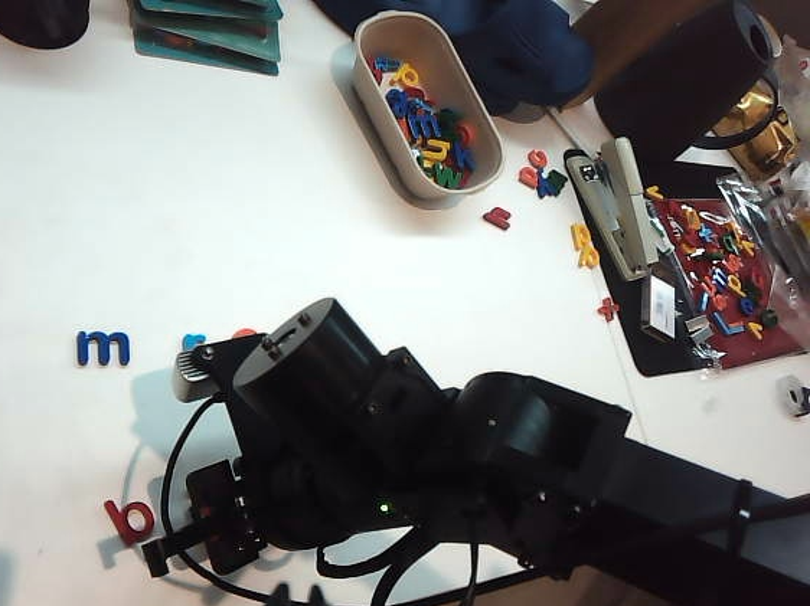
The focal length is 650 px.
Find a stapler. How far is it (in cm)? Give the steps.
Position in the image: (606, 183)
Edges: (599, 159), (636, 279)
Apparent span = sqrt((636 - 599)^2 + (279 - 159)^2) = 126 px
True span ≈ 14.6 cm
Depth = focal length * true span / apparent span = 650 * 14.6 / 126 = 75.3 cm
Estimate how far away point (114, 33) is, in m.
0.548
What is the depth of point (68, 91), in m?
0.512
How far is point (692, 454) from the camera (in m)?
0.711
